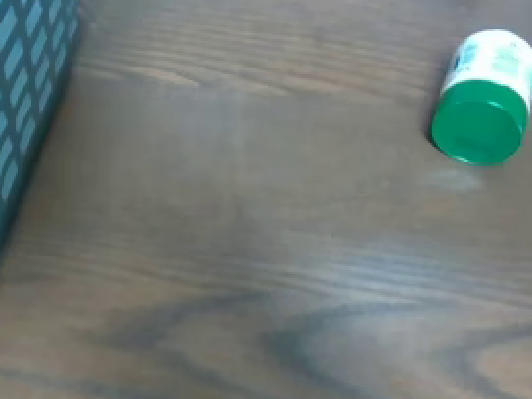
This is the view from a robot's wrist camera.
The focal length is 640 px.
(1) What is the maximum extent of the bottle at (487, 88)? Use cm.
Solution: 10.2 centimetres.
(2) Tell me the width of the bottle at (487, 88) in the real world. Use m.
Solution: 0.060 metres.
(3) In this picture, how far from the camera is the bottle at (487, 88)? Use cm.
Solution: 45.0 centimetres.
